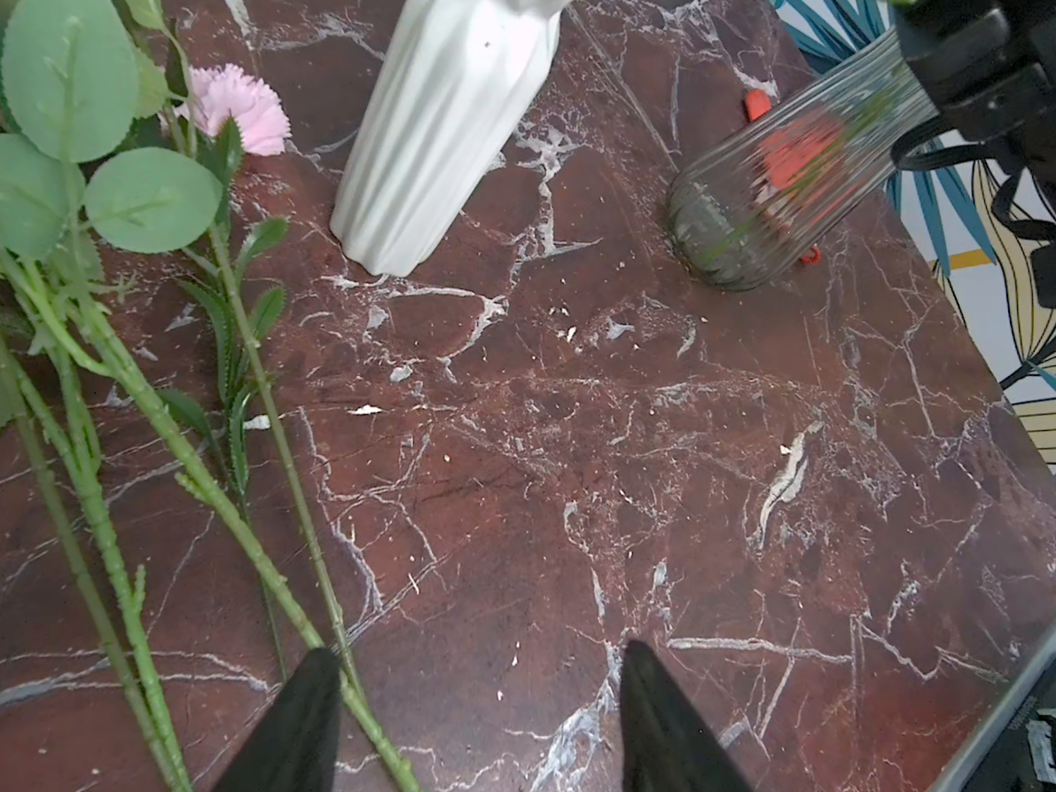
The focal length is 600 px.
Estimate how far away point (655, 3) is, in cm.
60.1
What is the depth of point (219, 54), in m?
0.345
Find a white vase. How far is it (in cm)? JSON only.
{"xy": [470, 56], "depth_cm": 21.0}
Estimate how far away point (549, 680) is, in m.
0.285
